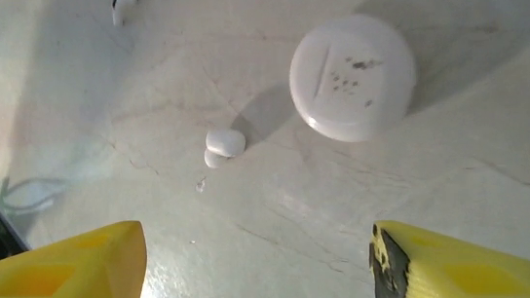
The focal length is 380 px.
More than 8.4 centimeters wide: is that true of the closed case? Answer: no
whats closer to the camera the white earbud or the closed case Answer: The closed case is closer to the camera.
Tell me the distance between the white earbud at (224, 143) and the closed case at (353, 78). Answer: It's about 7.8 centimeters.
